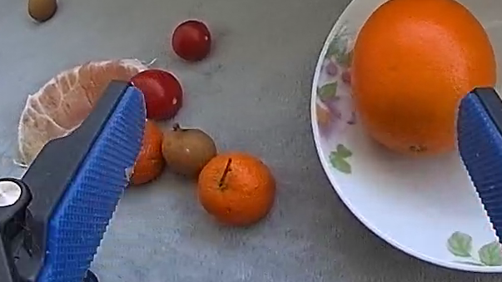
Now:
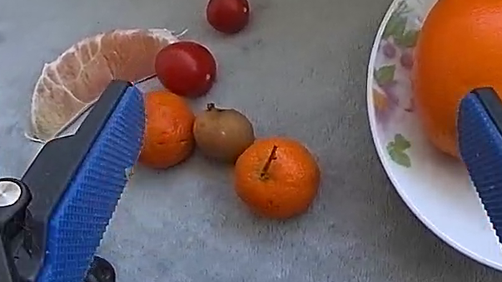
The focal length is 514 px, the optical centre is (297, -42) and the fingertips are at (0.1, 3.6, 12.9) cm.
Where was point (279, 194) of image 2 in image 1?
[236, 202]
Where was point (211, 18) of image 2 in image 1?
[177, 47]
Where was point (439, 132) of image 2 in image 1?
[382, 141]
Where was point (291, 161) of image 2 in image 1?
[246, 172]
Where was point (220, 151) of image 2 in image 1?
[185, 167]
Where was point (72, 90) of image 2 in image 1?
[54, 118]
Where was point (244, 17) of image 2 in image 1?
[206, 45]
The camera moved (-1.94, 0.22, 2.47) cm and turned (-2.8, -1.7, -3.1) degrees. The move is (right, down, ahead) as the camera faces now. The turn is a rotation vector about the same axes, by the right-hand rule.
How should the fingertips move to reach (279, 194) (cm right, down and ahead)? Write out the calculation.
In image 1: (236, 202)
Lens distortion: too large to triangulate
Depth by eye ≈ 19.6 cm
Right of the camera ≈ -0.7 cm
Down from the camera ≈ 9.8 cm
Offset = (right, down, depth) − fingertips = (-0.7, 9.8, 19.6) − (0.1, 3.6, 12.9) = (-0.8, 6.2, 6.7) cm
Would closing now pinch that exact spot? no
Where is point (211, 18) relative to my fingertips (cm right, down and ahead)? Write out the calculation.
In image 1: (177, 47)
Lens distortion: too large to triangulate
Depth by eye ≈ 29.1 cm
Right of the camera = (x − centre x) × depth / focal length = (211 − 297) × 29.1 / 514 = -4.9 cm
Down from the camera = (y − centre y) × depth / focal length = (18 − (-42)) × 29.1 / 514 = 3.4 cm
Offset = (right, down, depth) − fingertips = (-4.9, 3.4, 29.1) − (0.1, 3.6, 12.9) = (-5.0, -0.2, 16.2) cm
Would closing now pinch that exact spot? no
